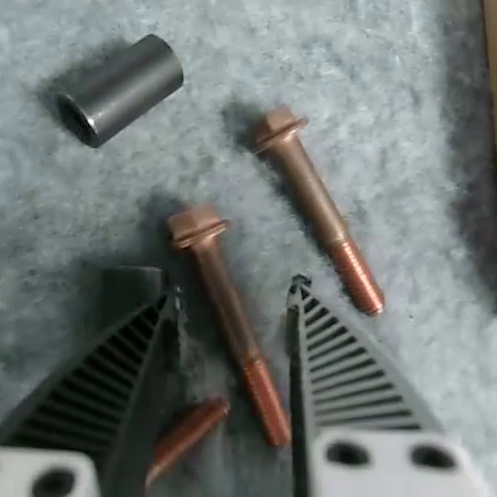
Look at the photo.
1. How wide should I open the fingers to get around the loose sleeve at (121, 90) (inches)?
0.7in
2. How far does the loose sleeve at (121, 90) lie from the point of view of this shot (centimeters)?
13.7cm
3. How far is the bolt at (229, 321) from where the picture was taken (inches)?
5.6in
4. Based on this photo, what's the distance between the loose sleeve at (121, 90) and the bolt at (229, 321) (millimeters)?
71mm
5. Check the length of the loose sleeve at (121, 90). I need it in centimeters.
3.7cm
